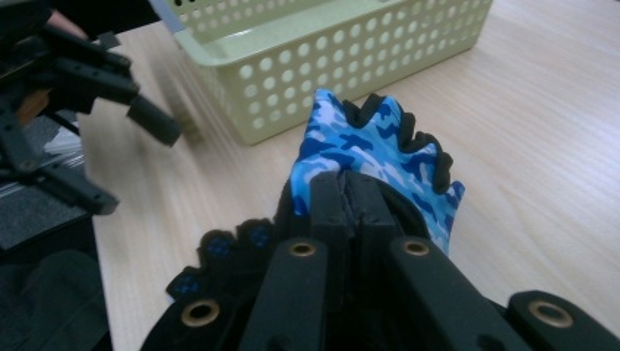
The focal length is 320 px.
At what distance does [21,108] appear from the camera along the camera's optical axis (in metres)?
0.196

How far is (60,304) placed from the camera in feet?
0.886

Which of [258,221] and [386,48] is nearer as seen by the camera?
[258,221]

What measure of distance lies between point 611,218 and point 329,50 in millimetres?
217

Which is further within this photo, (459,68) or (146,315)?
(459,68)

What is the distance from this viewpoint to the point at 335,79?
0.852ft

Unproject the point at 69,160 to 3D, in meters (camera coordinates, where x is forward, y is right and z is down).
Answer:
(1.110, -0.844, -0.054)

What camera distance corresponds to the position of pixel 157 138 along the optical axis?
0.251m

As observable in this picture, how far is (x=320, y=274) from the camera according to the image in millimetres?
61

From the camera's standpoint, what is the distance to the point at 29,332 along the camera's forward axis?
0.257 meters

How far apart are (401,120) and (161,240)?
0.173 m

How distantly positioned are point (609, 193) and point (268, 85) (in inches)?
9.60

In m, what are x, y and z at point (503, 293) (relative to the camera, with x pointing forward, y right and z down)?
(0.177, 0.109, 0.066)

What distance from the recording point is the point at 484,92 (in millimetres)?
285

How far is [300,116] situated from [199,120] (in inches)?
3.78

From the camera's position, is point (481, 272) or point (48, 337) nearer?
point (481, 272)

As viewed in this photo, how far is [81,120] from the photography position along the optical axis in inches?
12.00

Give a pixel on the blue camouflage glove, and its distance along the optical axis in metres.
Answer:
[370, 157], 0.122 metres
